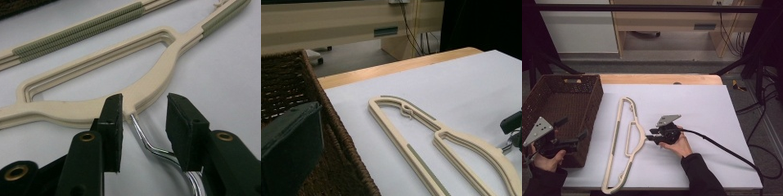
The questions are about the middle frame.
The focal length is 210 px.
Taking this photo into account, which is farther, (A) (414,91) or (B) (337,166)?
(A) (414,91)

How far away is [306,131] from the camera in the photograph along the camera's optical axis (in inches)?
3.11

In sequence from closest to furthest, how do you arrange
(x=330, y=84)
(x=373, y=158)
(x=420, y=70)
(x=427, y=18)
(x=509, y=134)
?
(x=373, y=158), (x=509, y=134), (x=330, y=84), (x=420, y=70), (x=427, y=18)

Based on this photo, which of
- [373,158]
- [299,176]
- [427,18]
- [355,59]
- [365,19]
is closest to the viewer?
[299,176]

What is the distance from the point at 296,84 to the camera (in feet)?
1.18

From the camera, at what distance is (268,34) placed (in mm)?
1262

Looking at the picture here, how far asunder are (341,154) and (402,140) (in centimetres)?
15.8

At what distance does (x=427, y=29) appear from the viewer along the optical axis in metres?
1.81

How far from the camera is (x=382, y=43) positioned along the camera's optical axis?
2235 millimetres

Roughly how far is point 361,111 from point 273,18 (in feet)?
3.83

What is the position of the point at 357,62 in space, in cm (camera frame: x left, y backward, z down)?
(31.8, -199.0, -33.9)

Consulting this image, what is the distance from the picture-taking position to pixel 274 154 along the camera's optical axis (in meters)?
0.06

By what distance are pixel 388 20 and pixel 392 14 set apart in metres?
0.05

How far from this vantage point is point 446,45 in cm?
167.1

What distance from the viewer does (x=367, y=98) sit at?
43.9 cm

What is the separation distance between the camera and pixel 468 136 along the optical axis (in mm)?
343

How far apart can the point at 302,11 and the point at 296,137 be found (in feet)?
4.72

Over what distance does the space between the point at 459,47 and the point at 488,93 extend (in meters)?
1.19

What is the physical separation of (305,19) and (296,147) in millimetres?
1448

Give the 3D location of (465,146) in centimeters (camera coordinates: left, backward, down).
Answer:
(-12.0, -33.2, 7.9)

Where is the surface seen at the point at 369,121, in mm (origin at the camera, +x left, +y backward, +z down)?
(39, -376, 43)

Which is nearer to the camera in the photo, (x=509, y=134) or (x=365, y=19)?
(x=509, y=134)
